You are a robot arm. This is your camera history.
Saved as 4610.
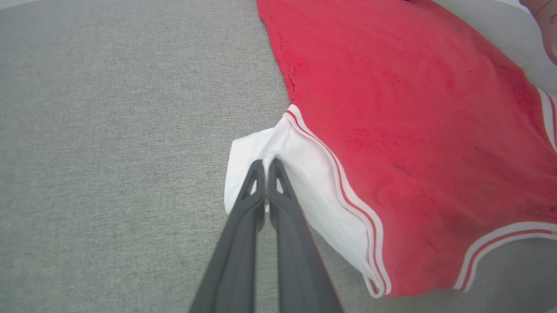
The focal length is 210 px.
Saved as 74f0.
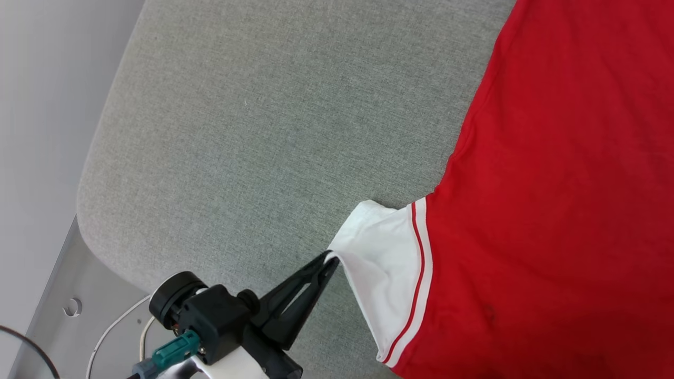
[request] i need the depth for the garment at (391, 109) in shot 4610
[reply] approx. 22.4cm
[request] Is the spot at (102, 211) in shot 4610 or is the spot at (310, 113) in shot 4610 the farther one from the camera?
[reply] the spot at (310, 113) in shot 4610
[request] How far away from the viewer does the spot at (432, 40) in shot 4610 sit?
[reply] approx. 29.1cm
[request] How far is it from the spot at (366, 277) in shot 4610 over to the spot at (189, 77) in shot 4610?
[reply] approx. 23.4cm
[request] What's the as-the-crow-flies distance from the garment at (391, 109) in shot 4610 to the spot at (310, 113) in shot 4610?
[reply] approx. 9.0cm
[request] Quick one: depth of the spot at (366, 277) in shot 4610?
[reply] approx. 15.3cm
